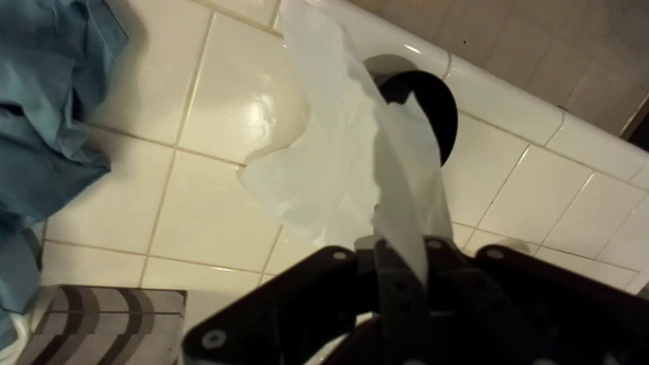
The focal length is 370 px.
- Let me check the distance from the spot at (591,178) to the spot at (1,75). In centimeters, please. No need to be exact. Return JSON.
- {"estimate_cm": 54}
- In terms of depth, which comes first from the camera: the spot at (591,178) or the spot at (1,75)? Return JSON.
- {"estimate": "spot at (1,75)"}
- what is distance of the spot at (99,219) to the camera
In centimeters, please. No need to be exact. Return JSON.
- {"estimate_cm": 32}
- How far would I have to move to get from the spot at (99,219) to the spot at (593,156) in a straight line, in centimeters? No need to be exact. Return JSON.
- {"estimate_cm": 51}
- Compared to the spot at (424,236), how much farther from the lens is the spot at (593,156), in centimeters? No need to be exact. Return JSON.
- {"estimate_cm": 28}
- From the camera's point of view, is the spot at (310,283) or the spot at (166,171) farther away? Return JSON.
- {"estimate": "spot at (166,171)"}
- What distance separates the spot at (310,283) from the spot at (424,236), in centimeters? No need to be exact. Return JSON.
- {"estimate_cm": 5}
